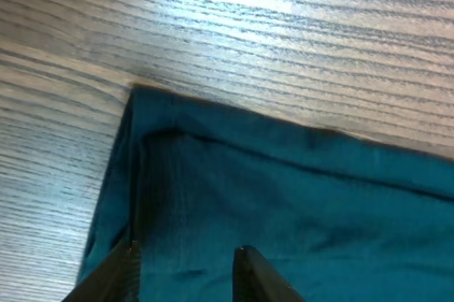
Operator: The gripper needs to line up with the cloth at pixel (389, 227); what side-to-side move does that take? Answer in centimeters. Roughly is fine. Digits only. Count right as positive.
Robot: 13
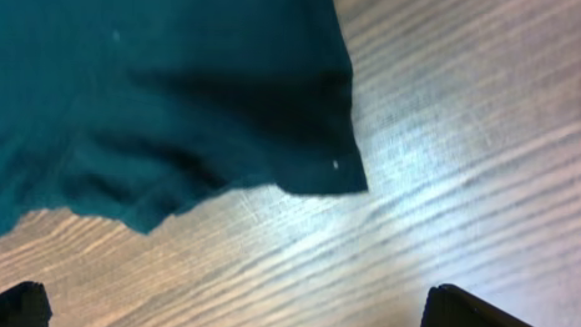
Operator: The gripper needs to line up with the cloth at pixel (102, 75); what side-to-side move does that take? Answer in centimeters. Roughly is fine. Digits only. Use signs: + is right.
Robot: -6
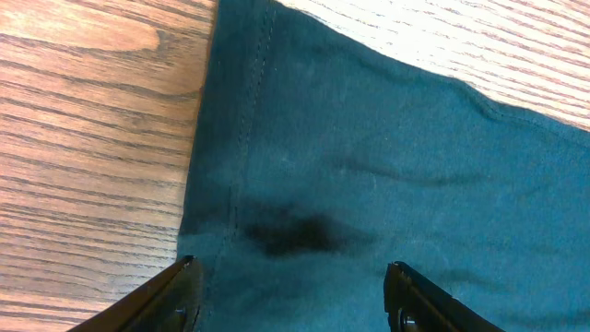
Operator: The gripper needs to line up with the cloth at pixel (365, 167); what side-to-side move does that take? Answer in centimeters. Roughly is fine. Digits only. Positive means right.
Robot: 3
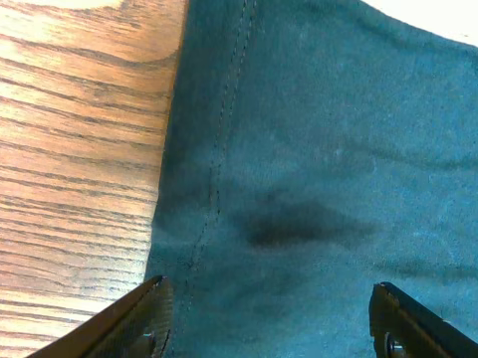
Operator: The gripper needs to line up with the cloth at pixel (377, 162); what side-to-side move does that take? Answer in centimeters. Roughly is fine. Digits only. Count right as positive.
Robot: 4
